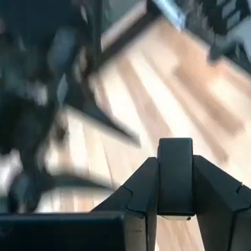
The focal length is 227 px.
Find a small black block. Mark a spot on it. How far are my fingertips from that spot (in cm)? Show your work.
Where the fingertips would meet: pixel (176, 166), depth ≈ 11.0 cm
Small black block: pixel (174, 157), depth ≈ 9.7 cm
Forward = object depth - fingertip depth = 9.7 - 11.0 = -1.3 cm
Right of the fingertips ≈ -0.2 cm
Down from the fingertips ≈ -0.6 cm
Distance = √(forward² + right² + down²) = √((-1.3)² + (-0.2)² + (-0.6)²) = 1.4 cm
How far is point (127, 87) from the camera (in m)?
0.558
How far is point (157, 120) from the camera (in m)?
0.426
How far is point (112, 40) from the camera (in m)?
0.688
